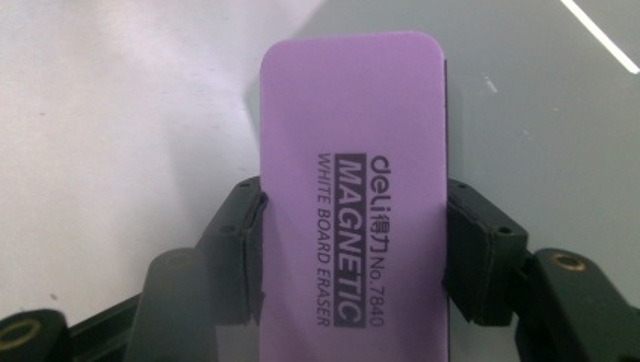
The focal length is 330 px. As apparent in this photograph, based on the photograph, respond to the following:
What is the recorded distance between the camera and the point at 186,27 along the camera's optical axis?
18.4cm

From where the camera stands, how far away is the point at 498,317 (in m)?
0.071

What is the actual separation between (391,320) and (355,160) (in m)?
0.041

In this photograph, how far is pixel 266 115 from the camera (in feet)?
0.288

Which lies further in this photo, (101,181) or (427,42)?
(101,181)

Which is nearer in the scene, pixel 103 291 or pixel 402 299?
pixel 402 299

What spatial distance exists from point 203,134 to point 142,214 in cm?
4.7

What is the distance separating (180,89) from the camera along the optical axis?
16.3 centimetres

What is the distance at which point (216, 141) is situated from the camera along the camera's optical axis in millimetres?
158

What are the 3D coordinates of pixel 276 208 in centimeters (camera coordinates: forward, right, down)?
(8.7, -1.1, 0.7)

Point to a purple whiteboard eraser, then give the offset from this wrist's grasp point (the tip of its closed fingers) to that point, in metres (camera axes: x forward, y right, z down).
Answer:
[355,187], offset (-0.029, 0.000, -0.005)

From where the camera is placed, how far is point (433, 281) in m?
0.081

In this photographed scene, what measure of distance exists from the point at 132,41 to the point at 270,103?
0.409ft

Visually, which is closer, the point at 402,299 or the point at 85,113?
the point at 402,299

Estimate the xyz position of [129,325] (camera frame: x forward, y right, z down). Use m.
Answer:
(0.064, -0.037, 0.028)

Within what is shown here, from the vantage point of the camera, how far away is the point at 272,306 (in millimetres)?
86

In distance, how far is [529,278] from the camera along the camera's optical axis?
0.213ft

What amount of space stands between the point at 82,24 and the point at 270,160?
145 millimetres
